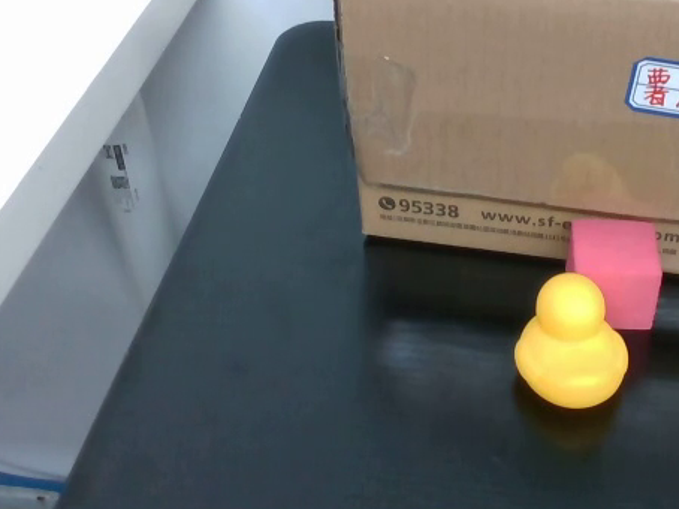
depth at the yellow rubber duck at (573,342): 368 mm
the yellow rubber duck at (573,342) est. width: 44 mm
